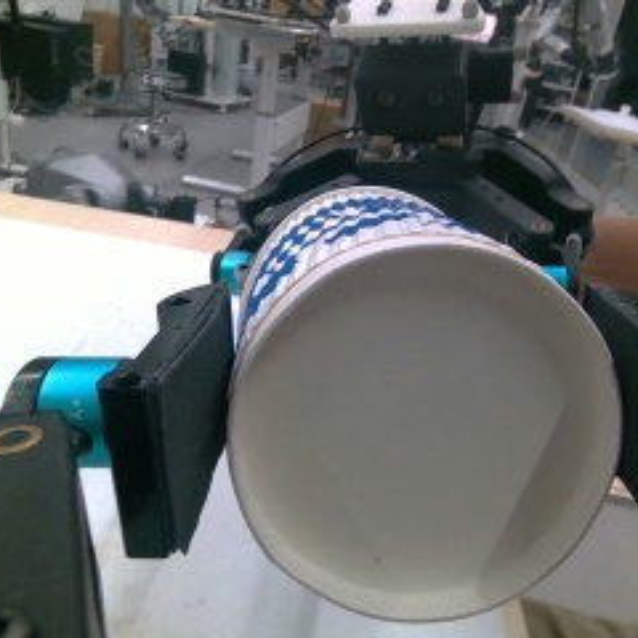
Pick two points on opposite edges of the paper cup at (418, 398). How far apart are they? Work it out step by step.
True size ≈ 5.7 cm
Opposite edges: (312, 586), (503, 248)
Apparent size = √((503 - 312)² + (586 - 248)²) = 388 px
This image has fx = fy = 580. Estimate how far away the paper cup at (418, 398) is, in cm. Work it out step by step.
Distance = focal length · true size / apparent size = 580 · 5.7 / 388 = 8.5 cm
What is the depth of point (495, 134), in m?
0.230
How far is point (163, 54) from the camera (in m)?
4.642
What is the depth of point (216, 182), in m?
2.866
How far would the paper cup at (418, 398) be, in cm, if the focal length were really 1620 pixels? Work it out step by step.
Distance = focal length · true size / apparent size = 1620 · 5.7 / 388 = 23.8 cm
